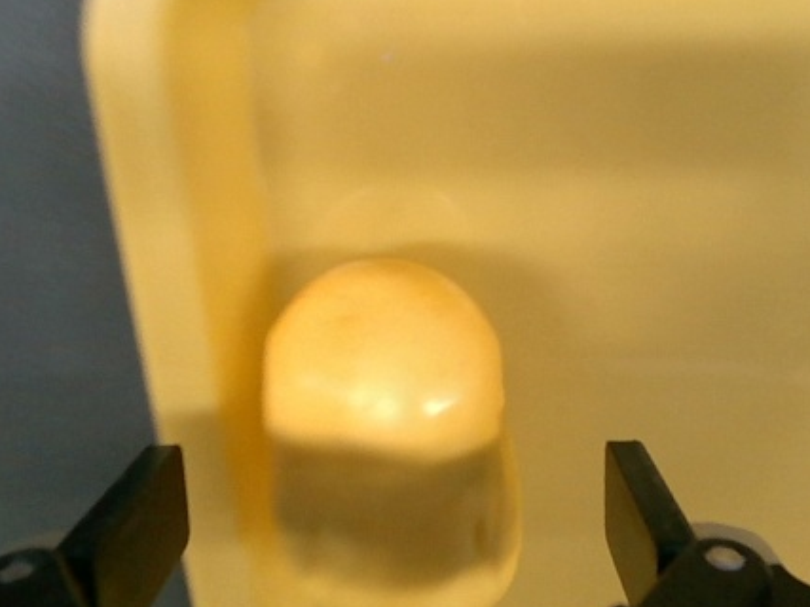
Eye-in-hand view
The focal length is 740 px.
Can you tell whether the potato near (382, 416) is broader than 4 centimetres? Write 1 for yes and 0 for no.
1
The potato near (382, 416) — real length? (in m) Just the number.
0.079
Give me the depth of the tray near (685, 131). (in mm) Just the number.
176
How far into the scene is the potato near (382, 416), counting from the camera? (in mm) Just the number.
154
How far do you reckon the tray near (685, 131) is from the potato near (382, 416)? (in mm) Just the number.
97
